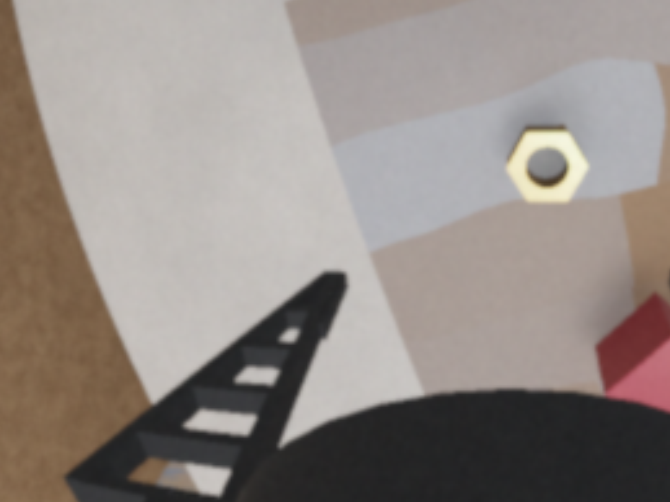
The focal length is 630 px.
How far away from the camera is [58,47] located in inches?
10.56

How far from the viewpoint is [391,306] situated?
0.896 feet

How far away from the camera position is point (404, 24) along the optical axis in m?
0.223

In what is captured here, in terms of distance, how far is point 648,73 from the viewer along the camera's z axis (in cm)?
20.5

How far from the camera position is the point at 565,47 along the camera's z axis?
0.210m

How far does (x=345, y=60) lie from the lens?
23.5cm

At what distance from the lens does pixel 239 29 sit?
242mm
